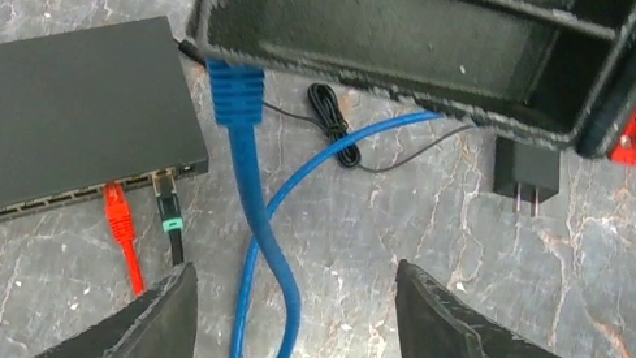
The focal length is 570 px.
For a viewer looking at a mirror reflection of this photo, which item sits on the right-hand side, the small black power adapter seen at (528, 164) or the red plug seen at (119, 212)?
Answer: The red plug.
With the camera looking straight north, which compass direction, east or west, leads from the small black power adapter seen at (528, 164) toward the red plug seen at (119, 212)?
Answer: West.
